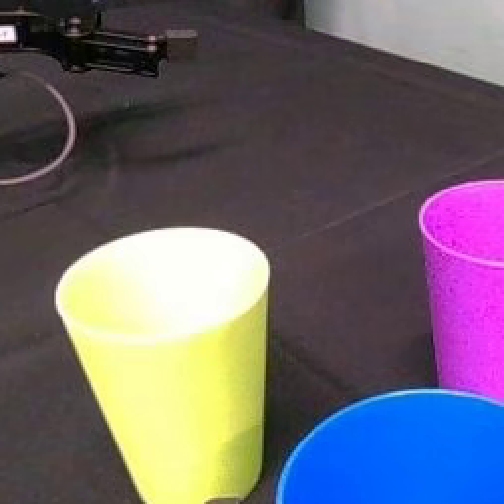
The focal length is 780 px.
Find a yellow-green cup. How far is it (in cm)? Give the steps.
Position in the image: (161, 308)
Edges: (139, 233), (251, 487)
Apparent size = √((251 - 139)² + (487 - 233)²) = 278 px
Actual size ≈ 9.3 cm
Distance from the camera = focal length × actual size / apparent size = 780 × 9.3 / 278 = 26.1 cm
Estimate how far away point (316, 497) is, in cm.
17.9
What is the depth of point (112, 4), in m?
0.899
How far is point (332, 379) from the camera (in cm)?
32.0
